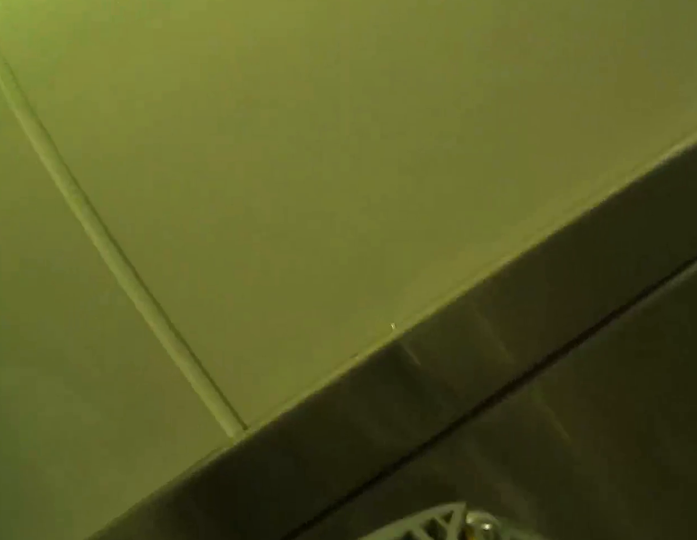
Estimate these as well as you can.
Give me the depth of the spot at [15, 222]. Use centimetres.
32.2 centimetres

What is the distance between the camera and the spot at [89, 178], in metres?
0.320 metres

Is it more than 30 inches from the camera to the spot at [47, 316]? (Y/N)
N

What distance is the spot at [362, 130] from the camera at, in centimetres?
31.0 centimetres

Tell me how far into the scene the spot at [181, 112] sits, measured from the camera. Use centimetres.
31.9 centimetres

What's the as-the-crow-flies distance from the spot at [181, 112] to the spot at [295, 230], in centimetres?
9.2 centimetres

